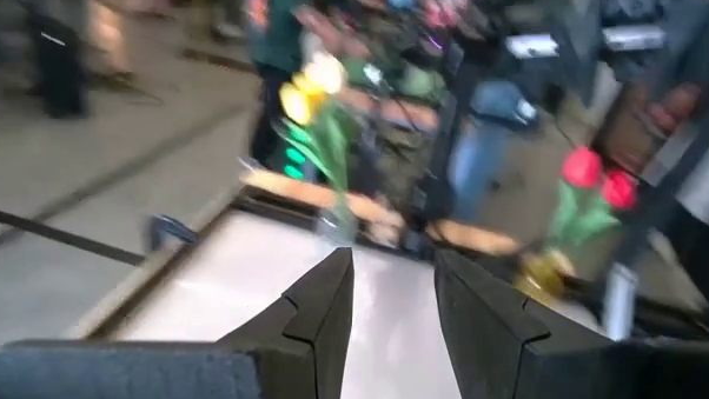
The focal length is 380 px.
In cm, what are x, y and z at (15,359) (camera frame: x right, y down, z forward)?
(-3.1, 1.5, 3.5)

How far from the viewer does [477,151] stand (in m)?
1.948

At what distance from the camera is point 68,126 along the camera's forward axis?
9.344 ft

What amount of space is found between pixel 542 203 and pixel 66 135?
362.5 cm

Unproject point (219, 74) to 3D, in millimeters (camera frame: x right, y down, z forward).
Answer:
(-1604, -1486, 4579)

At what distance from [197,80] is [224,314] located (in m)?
4.268

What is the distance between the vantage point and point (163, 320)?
0.534m

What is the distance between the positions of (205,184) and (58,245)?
2.870 ft

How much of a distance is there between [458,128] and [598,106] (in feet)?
1.129

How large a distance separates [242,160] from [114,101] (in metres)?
1.487

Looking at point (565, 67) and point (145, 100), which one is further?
point (145, 100)

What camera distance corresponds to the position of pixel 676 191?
57.9cm

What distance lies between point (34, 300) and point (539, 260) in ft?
6.076

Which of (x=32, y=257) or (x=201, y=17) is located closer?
(x=32, y=257)

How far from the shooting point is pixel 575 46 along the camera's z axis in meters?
0.282

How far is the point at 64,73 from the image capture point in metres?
2.837

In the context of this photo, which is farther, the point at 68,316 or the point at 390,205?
the point at 68,316

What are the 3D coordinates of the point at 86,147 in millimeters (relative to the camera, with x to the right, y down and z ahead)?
(-1840, -355, 2647)

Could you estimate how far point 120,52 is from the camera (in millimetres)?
4444

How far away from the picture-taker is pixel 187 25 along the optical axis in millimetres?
5838

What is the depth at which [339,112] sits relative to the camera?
1.844ft

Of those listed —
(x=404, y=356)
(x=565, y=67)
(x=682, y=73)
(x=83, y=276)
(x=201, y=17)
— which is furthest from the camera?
(x=201, y=17)

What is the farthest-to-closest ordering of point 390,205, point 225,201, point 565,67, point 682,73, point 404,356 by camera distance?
point 390,205 > point 225,201 > point 404,356 > point 565,67 > point 682,73
